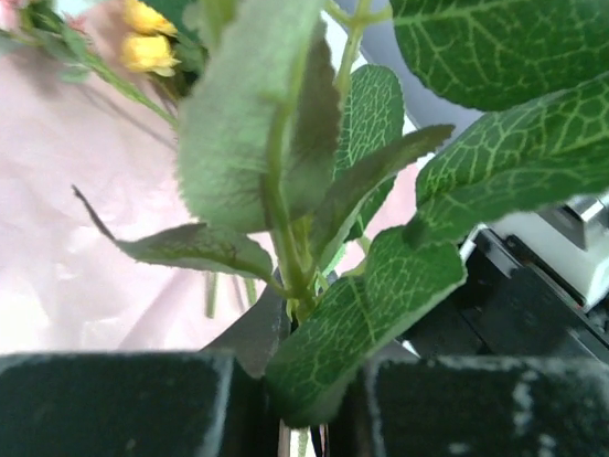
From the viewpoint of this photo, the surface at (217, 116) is 0.072 m away.
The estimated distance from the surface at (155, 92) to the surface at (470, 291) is 0.440 m.
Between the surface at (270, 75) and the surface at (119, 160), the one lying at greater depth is the surface at (119, 160).
